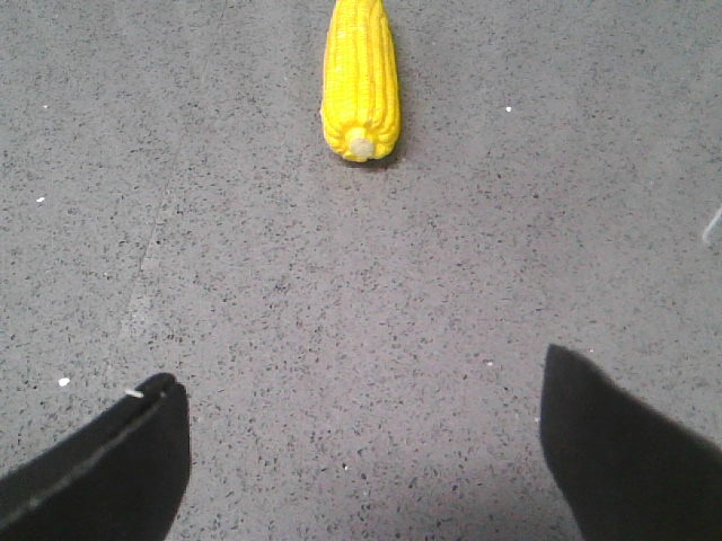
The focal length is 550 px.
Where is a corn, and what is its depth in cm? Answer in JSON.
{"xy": [359, 107], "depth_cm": 33.7}
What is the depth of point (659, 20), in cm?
45.1
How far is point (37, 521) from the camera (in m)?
0.07
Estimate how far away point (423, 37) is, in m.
0.45
